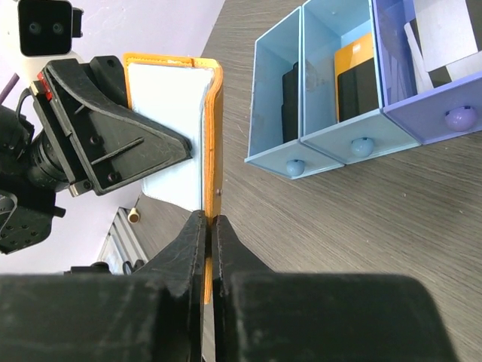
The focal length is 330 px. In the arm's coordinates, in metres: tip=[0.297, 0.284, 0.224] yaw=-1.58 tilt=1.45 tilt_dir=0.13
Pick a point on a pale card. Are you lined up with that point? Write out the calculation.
Pale card: pixel (172, 92)
Going straight down, the gripper lands at: (410, 280)
Offset right in the picture ≈ -0.018 m
Offset up in the picture ≈ 0.082 m
Picture right, in the arm's axes = (cos(yaw), sin(yaw)) = (cos(-1.58), sin(-1.58)) = (-0.009, -1.000)
Picture up, in the arm's axes = (-sin(yaw), cos(yaw)) = (1.000, -0.009)
Move = offset right × picture right + offset up × picture up = -0.018 × (-0.009, -1.000) + 0.082 × (1.000, -0.009) = (0.082, 0.017) m
New position = tip + move = (0.297, 0.284) + (0.082, 0.017) = (0.379, 0.301) m
Length of the move = √(0.082² + 0.017²) = 0.084 m
Lined up (within 0.02 m)? 0.084 ≥ 0.02, so no
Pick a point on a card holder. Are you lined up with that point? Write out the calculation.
Card holder: pixel (217, 128)
Going straight down, the gripper lands at: (410, 280)
Offset right in the picture ≈ 0.025 m, ignoring height (the point only appears left of the landing spot because of the viewpoint)
Offset up in the picture ≈ 0.029 m
Picture right, in the arm's axes = (cos(yaw), sin(yaw)) = (cos(-1.58), sin(-1.58)) = (-0.009, -1.000)
Picture up, in the arm's axes = (-sin(yaw), cos(yaw)) = (1.000, -0.009)
Move = offset right × picture right + offset up × picture up = 0.025 × (-0.009, -1.000) + 0.029 × (1.000, -0.009) = (0.029, -0.025) m
New position = tip + move = (0.297, 0.284) + (0.029, -0.025) = (0.326, 0.259) m
Length of the move = √(0.029² + (-0.025)²) = 0.038 m
Lined up (within 0.02 m)? 0.038 ≥ 0.02, so no
